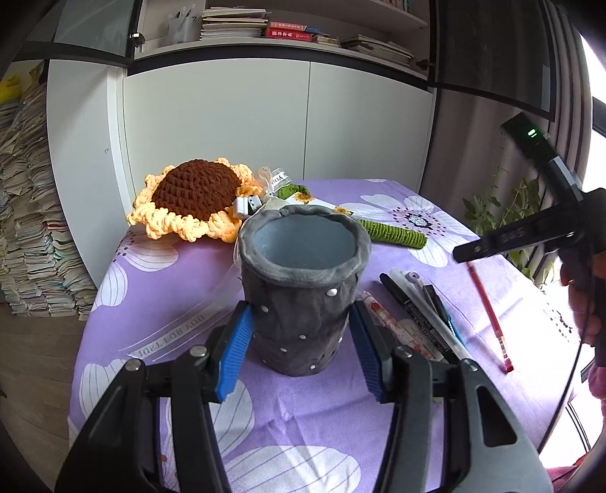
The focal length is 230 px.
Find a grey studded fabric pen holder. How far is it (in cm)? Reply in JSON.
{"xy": [303, 255], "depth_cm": 13.5}
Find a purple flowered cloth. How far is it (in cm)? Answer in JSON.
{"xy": [314, 434], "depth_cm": 11.1}
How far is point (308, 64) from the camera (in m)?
0.495
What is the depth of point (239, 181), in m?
0.317
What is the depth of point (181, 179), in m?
0.257
